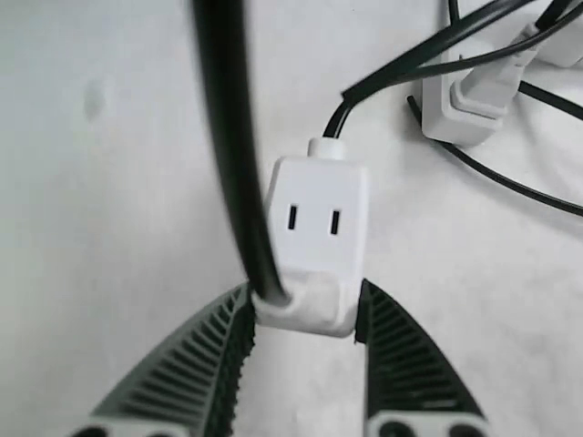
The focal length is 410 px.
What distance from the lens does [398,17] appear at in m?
0.197

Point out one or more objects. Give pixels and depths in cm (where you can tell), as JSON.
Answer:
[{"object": "white outlet socket", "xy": [319, 214], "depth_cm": 12.3}, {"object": "thick black cable", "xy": [227, 136]}]

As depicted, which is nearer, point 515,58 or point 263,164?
point 515,58

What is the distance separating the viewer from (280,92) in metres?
0.196

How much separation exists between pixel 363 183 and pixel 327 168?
0.039 ft

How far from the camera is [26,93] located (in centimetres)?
21.0

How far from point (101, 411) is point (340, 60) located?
17.2 cm

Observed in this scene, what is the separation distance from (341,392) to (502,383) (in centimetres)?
5.9

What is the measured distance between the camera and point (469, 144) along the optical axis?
173 millimetres

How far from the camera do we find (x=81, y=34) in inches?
8.40

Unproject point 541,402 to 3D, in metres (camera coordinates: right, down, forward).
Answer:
(0.094, 0.069, 0.150)

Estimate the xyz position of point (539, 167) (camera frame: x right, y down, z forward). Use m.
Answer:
(0.101, -0.018, 0.163)

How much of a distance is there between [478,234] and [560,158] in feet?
0.146

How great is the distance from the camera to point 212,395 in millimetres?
85

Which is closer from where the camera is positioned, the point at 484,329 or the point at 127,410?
the point at 127,410

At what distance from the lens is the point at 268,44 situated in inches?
7.98

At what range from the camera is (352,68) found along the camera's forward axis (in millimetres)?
195
